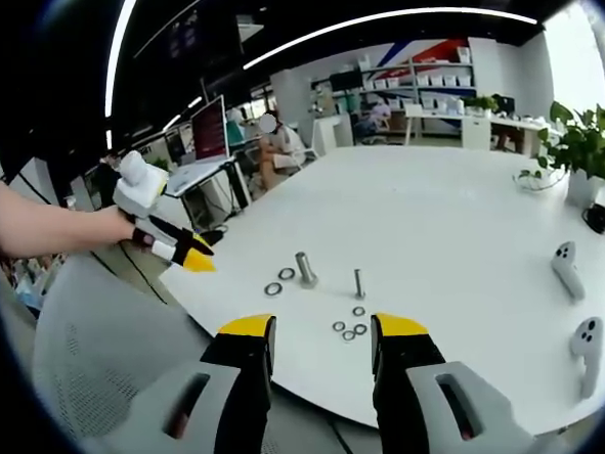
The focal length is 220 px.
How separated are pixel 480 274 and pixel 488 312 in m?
0.083

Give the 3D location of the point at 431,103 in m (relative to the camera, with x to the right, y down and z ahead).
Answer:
(3.015, -2.926, 3.850)

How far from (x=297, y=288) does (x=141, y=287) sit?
2.329 m

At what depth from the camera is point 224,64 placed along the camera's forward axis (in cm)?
323.2

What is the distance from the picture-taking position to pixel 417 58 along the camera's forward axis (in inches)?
137.87

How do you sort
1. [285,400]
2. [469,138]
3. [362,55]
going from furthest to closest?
[362,55]
[469,138]
[285,400]

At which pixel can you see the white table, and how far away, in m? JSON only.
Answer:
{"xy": [451, 211], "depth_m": 0.452}

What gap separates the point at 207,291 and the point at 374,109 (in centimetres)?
502.1

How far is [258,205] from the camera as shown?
0.788 meters

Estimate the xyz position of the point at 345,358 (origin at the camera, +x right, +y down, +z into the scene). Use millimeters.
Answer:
(55, 176, 247)

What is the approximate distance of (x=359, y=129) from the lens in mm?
4198

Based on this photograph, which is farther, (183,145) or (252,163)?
(183,145)

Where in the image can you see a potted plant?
(579, 144)

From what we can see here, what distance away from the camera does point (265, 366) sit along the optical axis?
0.073 meters

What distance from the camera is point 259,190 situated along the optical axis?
3.150 m

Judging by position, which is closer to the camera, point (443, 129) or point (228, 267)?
point (228, 267)

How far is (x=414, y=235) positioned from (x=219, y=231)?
0.546m

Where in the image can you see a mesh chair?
(93, 364)

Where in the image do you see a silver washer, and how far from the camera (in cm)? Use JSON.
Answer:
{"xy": [273, 288], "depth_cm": 39.9}

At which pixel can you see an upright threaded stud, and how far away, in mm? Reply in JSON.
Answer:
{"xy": [304, 268], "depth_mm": 362}

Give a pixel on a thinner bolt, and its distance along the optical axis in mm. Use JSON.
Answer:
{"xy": [359, 282], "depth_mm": 313}

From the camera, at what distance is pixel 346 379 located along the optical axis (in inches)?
8.63

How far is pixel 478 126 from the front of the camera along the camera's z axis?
1886mm
